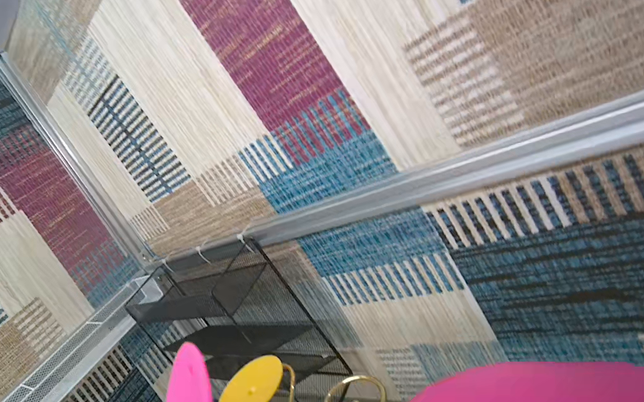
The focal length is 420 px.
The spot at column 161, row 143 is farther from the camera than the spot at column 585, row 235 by 17.1 cm.
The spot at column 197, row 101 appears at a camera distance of 62.8 cm.
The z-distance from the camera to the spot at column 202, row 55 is 58.0 cm.
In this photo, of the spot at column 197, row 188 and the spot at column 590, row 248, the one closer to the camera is the spot at column 590, row 248.
